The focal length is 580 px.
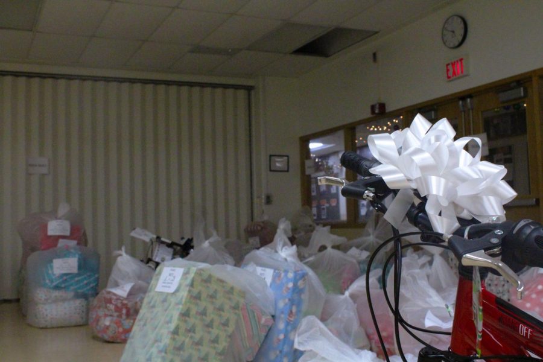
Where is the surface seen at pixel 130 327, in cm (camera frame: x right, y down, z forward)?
(-99, 102, 406)

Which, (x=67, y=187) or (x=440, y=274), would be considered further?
(x=67, y=187)

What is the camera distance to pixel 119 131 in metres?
6.42

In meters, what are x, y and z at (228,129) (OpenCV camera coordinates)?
(-0.51, -0.61, 6.88)

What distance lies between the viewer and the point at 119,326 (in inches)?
159

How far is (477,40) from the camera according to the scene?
427 cm

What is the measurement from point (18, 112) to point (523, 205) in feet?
16.0

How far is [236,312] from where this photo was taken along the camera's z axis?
257cm

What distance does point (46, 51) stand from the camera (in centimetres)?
558

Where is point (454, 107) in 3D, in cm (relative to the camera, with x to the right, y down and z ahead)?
(144, -58, 458)

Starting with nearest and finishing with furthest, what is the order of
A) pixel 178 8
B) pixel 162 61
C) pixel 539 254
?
pixel 539 254, pixel 178 8, pixel 162 61

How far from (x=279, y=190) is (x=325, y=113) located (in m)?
1.08

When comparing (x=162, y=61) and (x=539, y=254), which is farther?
(x=162, y=61)

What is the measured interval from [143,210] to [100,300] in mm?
2335

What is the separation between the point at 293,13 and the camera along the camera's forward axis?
15.4ft

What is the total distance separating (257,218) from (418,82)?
267 centimetres

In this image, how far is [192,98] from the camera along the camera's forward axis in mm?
6734

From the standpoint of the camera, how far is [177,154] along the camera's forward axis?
6.64 meters

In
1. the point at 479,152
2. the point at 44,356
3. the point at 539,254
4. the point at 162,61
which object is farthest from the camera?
the point at 162,61

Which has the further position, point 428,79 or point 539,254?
point 428,79

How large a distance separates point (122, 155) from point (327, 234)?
3102 millimetres

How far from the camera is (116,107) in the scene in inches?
253

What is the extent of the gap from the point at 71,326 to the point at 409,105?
337 cm
